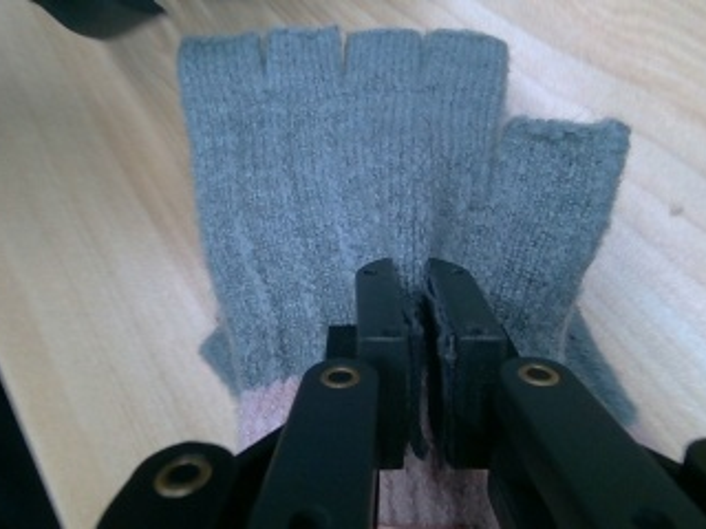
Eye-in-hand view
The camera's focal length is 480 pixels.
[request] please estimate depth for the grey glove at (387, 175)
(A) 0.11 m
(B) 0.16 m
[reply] A
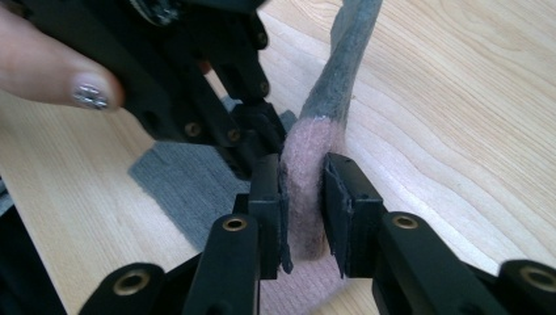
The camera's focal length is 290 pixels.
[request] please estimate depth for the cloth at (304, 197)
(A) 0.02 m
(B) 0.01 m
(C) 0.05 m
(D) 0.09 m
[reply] D
